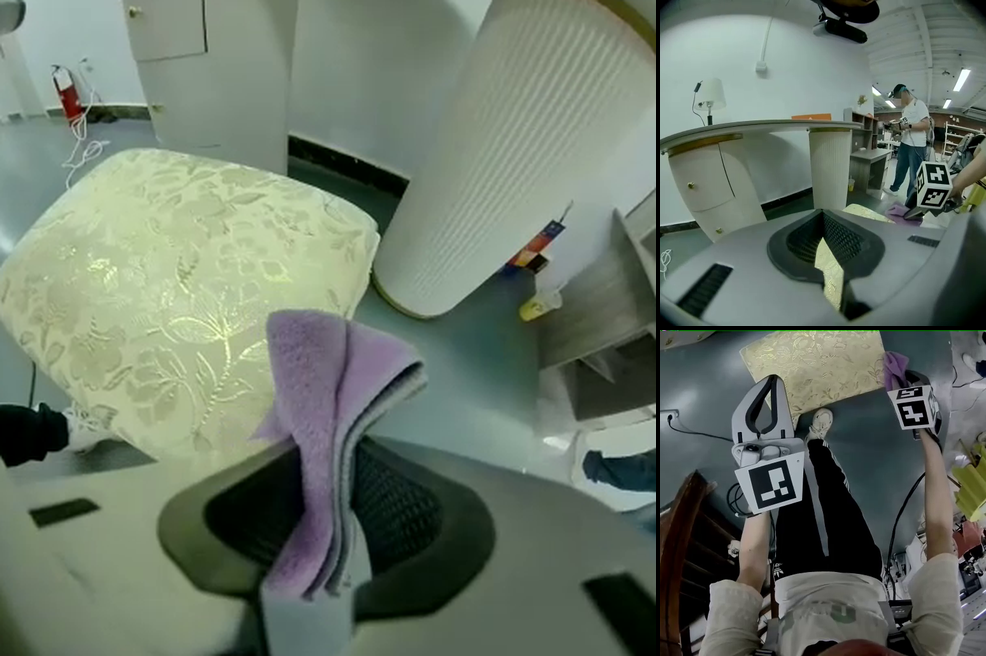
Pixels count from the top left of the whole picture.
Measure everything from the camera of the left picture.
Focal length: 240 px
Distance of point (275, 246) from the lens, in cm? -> Close to 16.6cm.
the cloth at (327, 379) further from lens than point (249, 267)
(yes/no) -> no
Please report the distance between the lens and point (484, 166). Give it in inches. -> Approximately 11.2in.
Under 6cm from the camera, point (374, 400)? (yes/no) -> no
